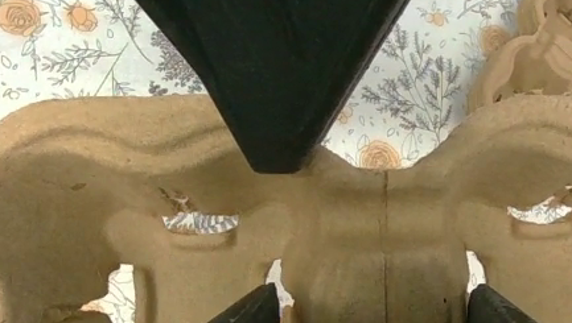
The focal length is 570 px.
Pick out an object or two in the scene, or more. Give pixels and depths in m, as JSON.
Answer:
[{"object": "carrier", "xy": [378, 285], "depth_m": 0.129}]

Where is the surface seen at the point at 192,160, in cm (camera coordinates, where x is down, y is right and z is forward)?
(0.0, -2.2, 14.3)

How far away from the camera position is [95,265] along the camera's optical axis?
17.1 centimetres

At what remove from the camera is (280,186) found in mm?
152

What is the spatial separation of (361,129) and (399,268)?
366 millimetres

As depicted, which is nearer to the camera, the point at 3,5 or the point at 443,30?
the point at 3,5

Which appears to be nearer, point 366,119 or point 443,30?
point 366,119

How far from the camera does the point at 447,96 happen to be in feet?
1.706

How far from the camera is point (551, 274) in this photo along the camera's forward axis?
0.165 metres

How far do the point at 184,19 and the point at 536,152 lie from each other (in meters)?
0.086

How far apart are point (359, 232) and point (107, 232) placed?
7.7cm

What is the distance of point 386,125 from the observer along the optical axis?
49.6cm

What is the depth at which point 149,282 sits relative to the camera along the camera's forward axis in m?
0.176

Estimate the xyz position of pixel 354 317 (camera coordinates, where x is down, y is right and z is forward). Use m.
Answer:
(0.036, 0.016, 0.129)

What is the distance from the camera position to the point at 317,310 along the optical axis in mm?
131

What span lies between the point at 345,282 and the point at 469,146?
0.145ft

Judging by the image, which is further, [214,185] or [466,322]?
[214,185]

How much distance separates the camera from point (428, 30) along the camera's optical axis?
531 millimetres
